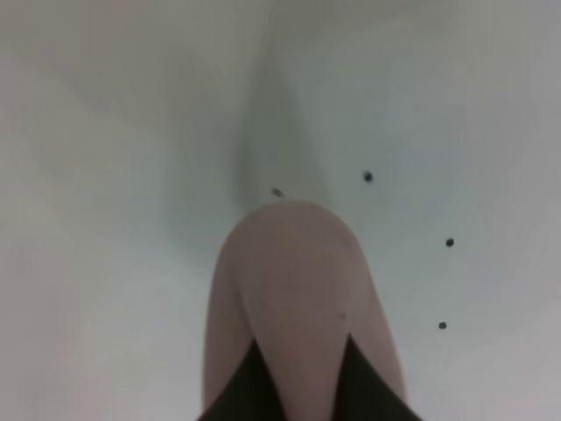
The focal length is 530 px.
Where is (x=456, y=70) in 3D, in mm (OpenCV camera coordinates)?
(47, -38, 145)

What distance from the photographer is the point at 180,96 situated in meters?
0.148

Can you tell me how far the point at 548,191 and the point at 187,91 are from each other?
0.349ft

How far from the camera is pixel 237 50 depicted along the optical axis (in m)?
0.144

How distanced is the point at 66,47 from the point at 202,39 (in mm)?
37

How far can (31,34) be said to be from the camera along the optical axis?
143 mm

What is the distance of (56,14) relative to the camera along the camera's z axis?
0.464ft

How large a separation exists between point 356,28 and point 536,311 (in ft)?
0.332

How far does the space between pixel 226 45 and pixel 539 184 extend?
0.316 ft

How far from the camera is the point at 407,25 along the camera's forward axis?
142 mm

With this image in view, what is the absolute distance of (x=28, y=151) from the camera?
0.499 feet

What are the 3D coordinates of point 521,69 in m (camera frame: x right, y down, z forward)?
(0.065, -0.038, 0.145)

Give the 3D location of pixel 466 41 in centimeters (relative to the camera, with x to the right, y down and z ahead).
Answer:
(4.9, -4.5, 14.3)

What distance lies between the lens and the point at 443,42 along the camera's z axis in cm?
14.3

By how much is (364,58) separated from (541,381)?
0.382 ft

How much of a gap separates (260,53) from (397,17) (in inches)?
1.46

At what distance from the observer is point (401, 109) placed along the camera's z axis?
14.8 centimetres

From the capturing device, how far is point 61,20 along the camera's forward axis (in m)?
0.142
